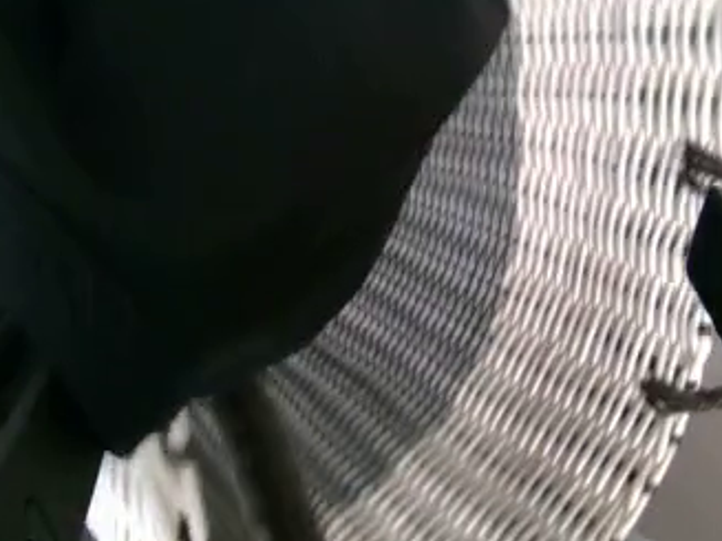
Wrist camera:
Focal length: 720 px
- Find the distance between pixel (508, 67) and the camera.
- 372 millimeters
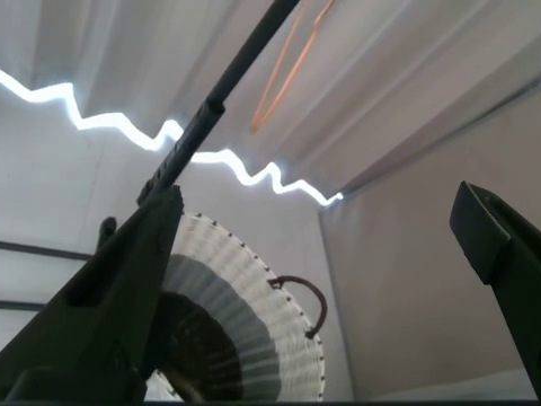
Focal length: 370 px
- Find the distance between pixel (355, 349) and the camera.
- 1233 millimeters
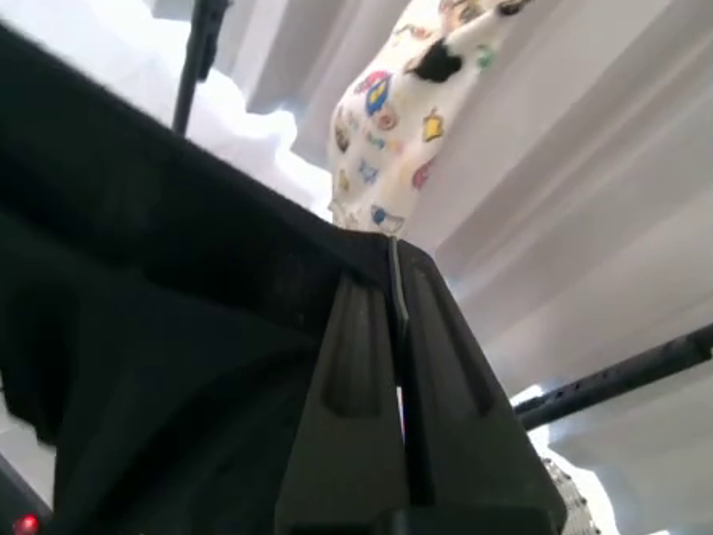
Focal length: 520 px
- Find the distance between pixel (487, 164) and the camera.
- 1137 millimeters
